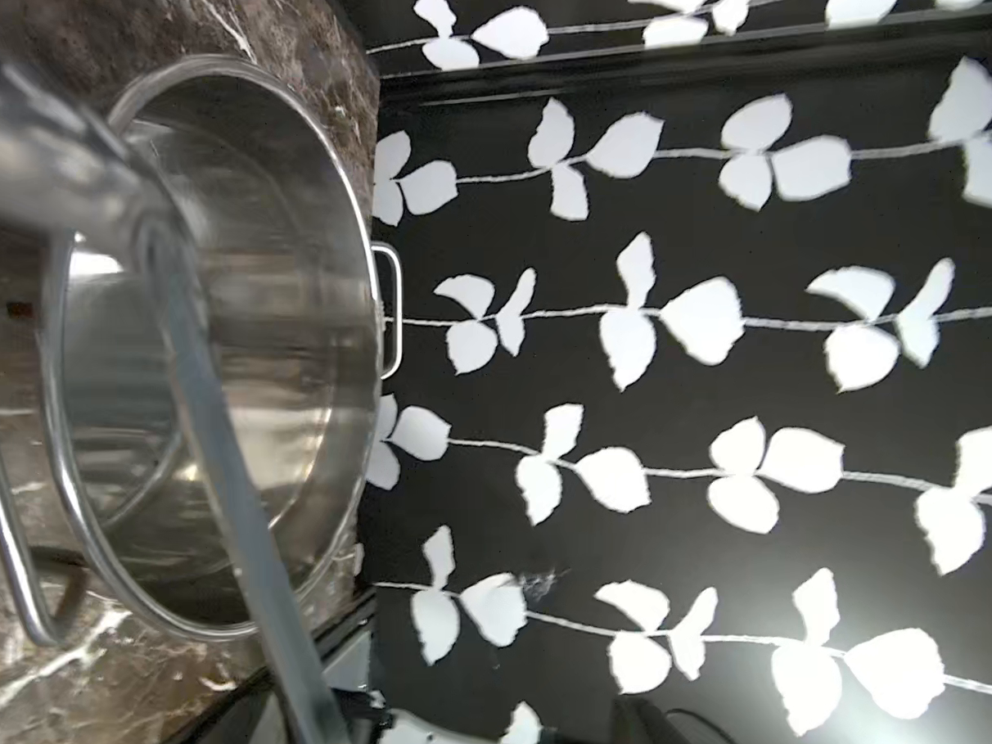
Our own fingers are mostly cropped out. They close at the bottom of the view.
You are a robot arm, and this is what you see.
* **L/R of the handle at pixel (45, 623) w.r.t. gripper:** left
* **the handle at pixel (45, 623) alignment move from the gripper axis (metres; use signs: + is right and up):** [-0.121, -0.042]
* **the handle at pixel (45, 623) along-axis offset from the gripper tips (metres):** 0.060
